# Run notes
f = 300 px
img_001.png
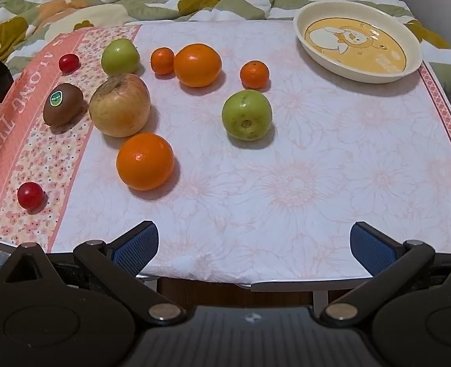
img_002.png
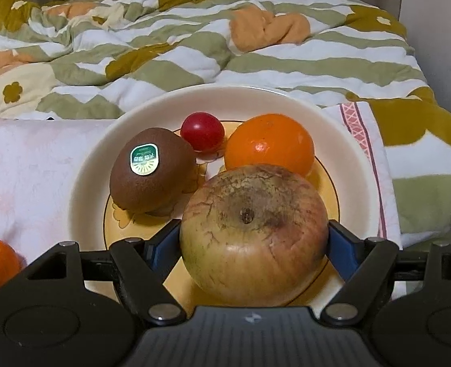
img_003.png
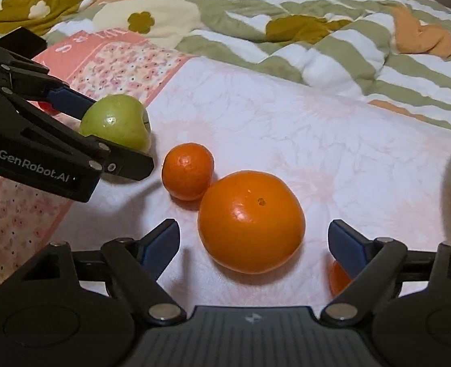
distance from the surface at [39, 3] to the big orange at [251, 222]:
99.7 cm
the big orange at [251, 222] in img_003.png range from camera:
15.1 cm
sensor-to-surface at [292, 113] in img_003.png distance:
24.5 cm
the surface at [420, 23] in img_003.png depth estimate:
64.0 cm
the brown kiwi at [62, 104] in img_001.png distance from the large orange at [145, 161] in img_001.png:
16.0 cm
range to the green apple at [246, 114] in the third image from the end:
29.4 cm
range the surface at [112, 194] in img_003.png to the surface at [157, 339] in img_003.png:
17.4 cm
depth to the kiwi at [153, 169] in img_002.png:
18.0 cm
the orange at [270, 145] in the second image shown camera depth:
18.1 cm
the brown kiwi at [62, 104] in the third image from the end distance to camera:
33.2 cm
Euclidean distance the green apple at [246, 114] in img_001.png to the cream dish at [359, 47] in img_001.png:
24.5 cm
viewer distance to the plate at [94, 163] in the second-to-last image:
20.9 cm
